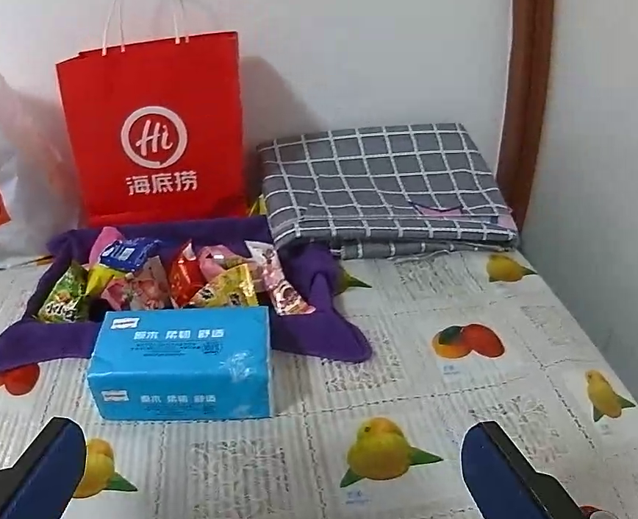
measured depth of the surface at 160,322 (centimeters) = 38.1
the surface at 164,422 depth from viewpoint (centimeters) = 35.9
larger camera distance the surface at 588,48 or the surface at 540,412 = surface at 588,48
the surface at 514,495 distance from lens (centimeters) = 8.1
sensor-to-surface at 590,210 distance (centimeters) = 61.2
